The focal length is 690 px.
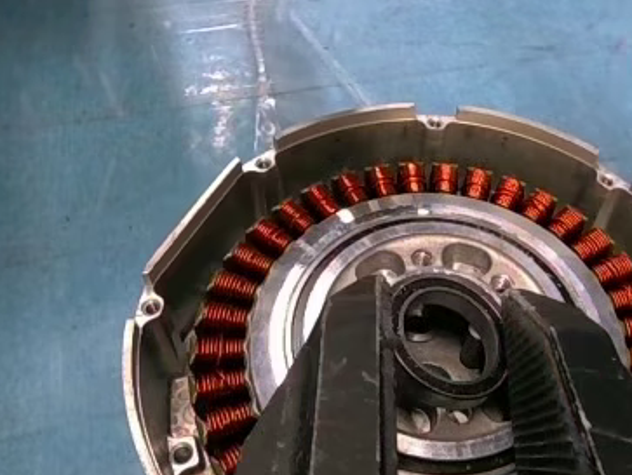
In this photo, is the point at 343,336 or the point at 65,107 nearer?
the point at 343,336

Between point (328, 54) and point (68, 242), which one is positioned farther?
point (328, 54)

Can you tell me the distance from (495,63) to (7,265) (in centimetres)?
13.7

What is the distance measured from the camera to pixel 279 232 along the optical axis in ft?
0.40

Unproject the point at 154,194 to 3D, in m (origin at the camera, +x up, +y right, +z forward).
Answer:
(0.010, -0.038, 0.167)

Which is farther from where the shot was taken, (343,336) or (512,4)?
(512,4)

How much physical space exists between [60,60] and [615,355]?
17.3cm

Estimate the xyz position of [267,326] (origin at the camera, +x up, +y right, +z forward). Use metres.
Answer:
(-0.014, -0.007, 0.109)

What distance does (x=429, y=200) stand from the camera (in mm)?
121

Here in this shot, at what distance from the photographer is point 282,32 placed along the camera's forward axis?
0.668ft

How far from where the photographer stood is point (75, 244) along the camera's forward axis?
0.16 m

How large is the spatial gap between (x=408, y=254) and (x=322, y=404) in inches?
1.99

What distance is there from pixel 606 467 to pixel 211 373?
64 mm

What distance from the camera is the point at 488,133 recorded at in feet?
0.41

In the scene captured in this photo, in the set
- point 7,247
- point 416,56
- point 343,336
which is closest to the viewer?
point 343,336

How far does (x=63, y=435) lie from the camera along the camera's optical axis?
0.430 ft

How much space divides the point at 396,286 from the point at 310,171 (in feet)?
0.10

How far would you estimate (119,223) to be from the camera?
0.16 m

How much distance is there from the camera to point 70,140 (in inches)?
7.03

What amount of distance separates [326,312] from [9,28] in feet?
0.55

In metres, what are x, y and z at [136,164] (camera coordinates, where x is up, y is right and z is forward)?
(0.018, -0.044, 0.173)

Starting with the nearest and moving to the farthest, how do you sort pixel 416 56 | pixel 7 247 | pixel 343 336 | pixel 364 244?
pixel 343 336, pixel 364 244, pixel 7 247, pixel 416 56

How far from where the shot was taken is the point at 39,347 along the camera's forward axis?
14.2 centimetres
